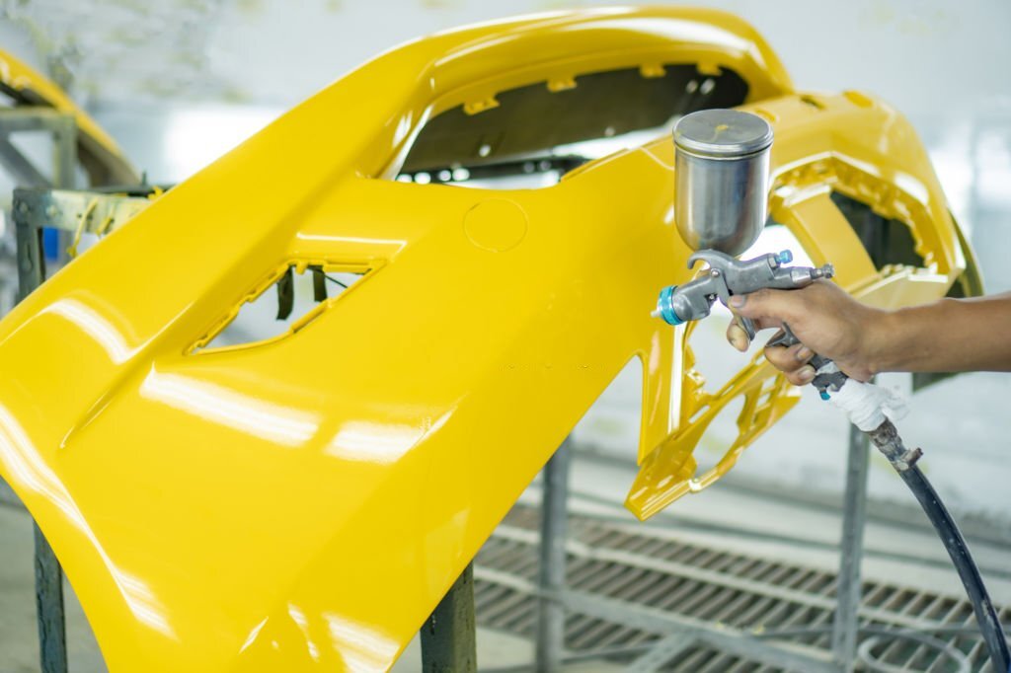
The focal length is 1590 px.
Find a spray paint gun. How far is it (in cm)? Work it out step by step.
Location: (730, 225)
Edge pixels: (700, 112), (823, 397)
Apparent size = √((823 − 700)² + (397 − 112)²) = 310 px
Real size ≈ 26.8 cm
Depth = focal length × real size / apparent size = 1590 × 26.8 / 310 = 137.5 cm
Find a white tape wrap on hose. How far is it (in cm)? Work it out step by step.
Location: (869, 405)
Edge pixels: (832, 396), (904, 412)
Apparent size = √((904 − 832)² + (412 − 396)²) = 74 px
Real size ≈ 7.1 cm
Depth = focal length × real size / apparent size = 1590 × 7.1 / 74 = 152.6 cm
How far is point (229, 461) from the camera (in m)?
1.424
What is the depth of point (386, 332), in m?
1.460
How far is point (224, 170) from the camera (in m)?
1.612
